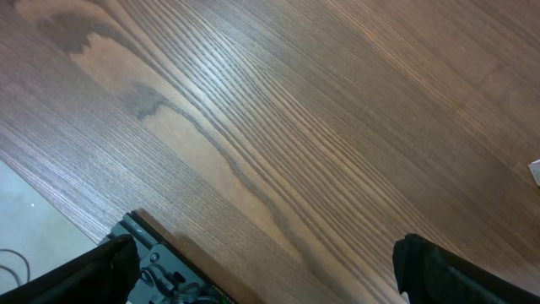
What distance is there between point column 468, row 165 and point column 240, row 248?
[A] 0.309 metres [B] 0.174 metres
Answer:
A
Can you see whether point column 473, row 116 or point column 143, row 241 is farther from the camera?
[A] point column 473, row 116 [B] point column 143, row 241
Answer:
A
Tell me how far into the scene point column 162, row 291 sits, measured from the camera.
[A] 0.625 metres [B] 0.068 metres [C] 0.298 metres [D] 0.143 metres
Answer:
C
